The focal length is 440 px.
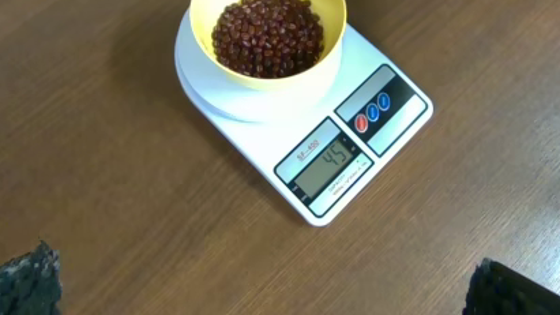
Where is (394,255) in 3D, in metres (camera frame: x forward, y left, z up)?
(0.372, -0.094, -0.080)

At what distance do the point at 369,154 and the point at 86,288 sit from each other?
255 mm

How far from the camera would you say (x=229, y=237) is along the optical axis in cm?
37.1

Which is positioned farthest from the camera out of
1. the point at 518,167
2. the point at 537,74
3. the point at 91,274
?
the point at 537,74

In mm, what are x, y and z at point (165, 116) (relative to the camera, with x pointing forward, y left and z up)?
(398, 104, 37)

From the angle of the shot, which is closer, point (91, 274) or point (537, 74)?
point (91, 274)

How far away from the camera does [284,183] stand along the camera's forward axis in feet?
1.19

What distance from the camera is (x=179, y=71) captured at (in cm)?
38.0

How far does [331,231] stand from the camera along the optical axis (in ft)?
1.23

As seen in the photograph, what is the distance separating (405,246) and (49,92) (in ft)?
1.13

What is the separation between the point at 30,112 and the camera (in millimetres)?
395

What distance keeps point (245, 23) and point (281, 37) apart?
33mm

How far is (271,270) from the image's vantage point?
366 mm

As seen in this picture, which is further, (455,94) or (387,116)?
(455,94)

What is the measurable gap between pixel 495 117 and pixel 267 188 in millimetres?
219

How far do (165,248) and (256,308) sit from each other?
3.47 inches

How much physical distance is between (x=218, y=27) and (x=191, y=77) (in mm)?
48

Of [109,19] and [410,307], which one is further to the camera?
[109,19]

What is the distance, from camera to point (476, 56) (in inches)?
16.64

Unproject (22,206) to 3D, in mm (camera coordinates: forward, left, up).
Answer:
(373, 219, -42)

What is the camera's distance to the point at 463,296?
36.5cm

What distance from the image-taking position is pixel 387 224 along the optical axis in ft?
1.24

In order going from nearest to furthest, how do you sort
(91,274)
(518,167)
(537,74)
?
(91,274)
(518,167)
(537,74)
